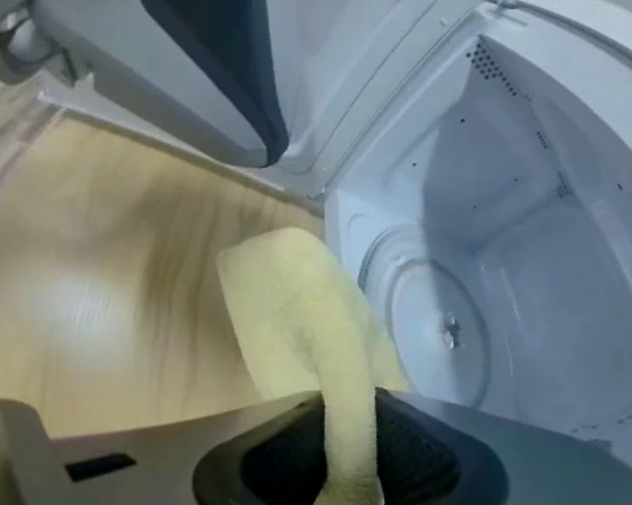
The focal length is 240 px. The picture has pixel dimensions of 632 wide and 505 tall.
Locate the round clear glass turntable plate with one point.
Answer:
(436, 326)

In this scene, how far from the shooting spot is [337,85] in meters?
0.16

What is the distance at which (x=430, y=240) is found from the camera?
0.27 meters

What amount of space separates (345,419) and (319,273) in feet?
0.23

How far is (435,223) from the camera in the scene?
0.29 metres

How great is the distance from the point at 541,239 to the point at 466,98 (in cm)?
24.5

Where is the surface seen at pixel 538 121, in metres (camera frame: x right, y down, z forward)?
(0.193, -0.125, 0.144)

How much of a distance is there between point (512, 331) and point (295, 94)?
390 millimetres

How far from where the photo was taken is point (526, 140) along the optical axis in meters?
0.17

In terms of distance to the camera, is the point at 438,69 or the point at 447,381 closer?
the point at 438,69

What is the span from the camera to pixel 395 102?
0.532 feet

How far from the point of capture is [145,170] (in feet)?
0.66

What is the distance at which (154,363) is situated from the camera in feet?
0.46

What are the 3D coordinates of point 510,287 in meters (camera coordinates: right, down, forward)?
(0.288, 0.050, 0.280)

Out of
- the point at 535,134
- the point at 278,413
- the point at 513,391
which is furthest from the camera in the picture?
the point at 513,391

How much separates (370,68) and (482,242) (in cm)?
30.5

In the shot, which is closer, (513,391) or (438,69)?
(438,69)

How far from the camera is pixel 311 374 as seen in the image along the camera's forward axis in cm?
10.8
